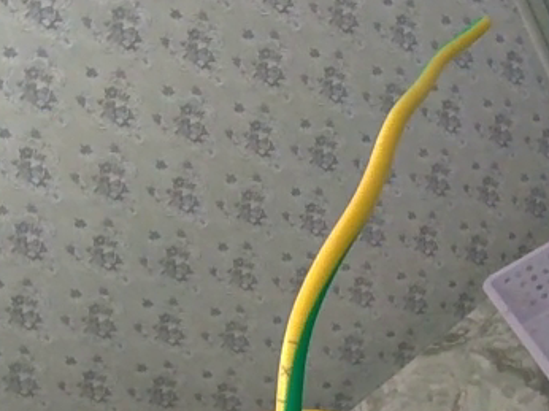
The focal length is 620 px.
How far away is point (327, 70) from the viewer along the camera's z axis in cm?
77.2

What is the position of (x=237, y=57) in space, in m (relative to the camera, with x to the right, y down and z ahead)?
(-0.044, -0.175, 0.738)

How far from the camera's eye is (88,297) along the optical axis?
0.747 m

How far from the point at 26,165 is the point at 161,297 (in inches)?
8.79

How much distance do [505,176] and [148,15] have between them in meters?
0.533

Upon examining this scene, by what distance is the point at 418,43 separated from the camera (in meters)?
0.797

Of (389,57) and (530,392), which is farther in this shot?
(389,57)

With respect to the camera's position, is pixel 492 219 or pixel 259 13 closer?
pixel 259 13

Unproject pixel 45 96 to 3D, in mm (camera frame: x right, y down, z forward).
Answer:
(-254, -121, 689)

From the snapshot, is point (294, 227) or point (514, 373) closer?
point (514, 373)

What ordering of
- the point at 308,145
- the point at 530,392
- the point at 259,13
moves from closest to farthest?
the point at 530,392 < the point at 259,13 < the point at 308,145

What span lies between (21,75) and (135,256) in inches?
9.54

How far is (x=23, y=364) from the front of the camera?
2.434 feet

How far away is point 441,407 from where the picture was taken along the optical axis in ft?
2.397

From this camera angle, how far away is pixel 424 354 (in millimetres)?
821

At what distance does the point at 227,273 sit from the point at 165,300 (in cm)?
8.4

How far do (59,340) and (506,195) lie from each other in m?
0.636

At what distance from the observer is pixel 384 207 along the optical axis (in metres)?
0.834

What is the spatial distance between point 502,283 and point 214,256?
0.352 metres

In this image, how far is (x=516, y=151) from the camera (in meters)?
0.874

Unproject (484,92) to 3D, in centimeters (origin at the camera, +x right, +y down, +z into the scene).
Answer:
(28.6, -15.3, 83.9)

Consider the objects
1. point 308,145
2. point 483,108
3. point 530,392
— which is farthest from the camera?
point 483,108

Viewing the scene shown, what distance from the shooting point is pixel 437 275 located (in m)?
0.881
